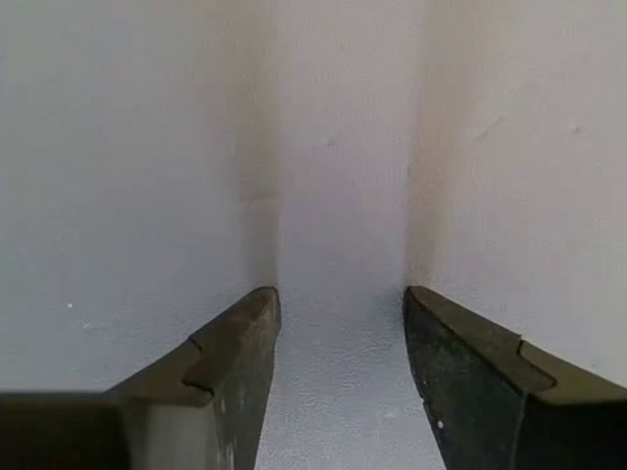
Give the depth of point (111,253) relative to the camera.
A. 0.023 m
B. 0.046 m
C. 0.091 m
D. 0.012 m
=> C.
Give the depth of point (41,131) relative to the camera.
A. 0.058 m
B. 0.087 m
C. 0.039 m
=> B.
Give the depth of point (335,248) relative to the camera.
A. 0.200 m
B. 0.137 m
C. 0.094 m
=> C.
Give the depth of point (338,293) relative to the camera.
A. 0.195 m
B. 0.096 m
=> B.
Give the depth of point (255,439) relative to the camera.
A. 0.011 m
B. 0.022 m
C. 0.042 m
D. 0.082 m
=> D.
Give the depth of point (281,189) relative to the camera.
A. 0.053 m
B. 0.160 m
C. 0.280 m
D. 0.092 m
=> D.
